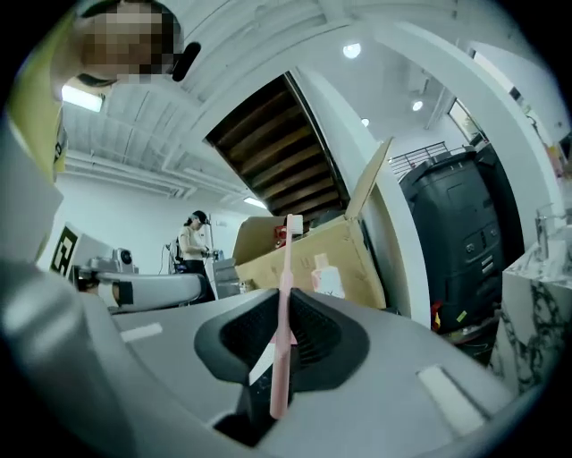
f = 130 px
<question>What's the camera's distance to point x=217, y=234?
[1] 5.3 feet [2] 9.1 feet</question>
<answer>[2]</answer>
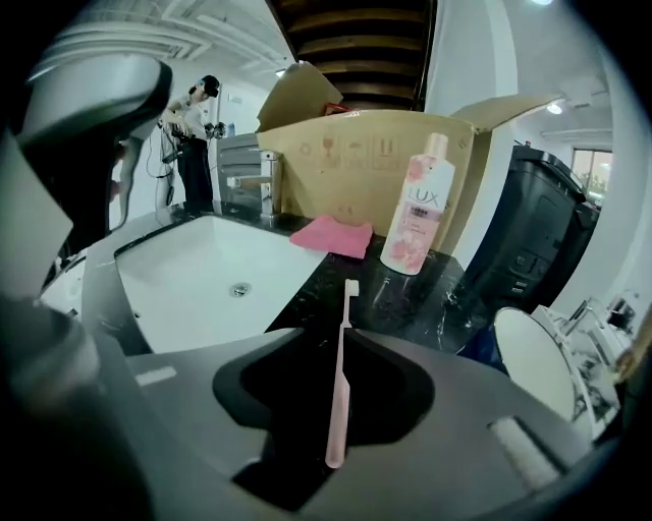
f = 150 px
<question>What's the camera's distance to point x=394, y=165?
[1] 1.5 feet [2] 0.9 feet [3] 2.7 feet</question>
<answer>[2]</answer>
